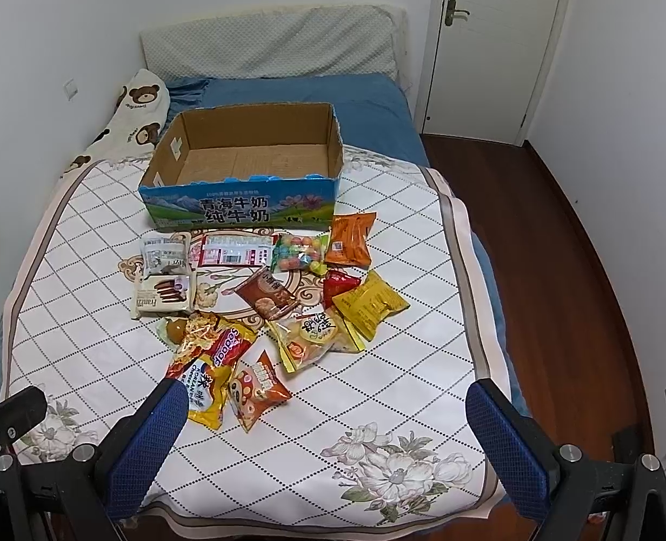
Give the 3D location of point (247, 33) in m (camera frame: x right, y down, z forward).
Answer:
(-0.491, -1.399, 1.552)

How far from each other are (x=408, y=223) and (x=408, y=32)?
5.671ft

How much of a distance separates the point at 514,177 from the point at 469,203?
1.834ft

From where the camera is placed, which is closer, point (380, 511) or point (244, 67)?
point (380, 511)

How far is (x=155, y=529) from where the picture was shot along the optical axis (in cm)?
80.0

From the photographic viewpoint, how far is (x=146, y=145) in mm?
1325

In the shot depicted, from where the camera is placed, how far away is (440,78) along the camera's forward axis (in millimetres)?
1874

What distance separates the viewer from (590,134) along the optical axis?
1470mm

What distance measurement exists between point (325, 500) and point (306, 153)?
0.666m

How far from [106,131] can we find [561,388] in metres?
2.514

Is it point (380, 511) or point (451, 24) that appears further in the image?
point (451, 24)

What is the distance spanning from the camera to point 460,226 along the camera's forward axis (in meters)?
0.598

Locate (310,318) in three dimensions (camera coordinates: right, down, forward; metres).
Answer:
(-0.034, 0.071, 0.491)

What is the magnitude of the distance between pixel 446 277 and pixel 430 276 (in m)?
0.029

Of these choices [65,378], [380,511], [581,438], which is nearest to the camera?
[380,511]

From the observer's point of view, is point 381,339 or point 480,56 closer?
point 381,339

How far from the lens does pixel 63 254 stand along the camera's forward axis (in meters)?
0.511

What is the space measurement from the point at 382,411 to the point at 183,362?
29.1cm

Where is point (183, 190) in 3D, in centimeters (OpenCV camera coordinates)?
(-25.6, -14.0, 52.3)

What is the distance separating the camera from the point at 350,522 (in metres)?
0.322

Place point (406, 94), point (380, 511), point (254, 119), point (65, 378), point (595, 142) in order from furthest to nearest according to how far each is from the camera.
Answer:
point (406, 94)
point (595, 142)
point (254, 119)
point (65, 378)
point (380, 511)

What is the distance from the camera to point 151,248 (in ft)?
1.781

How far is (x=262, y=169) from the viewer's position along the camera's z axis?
68.6cm
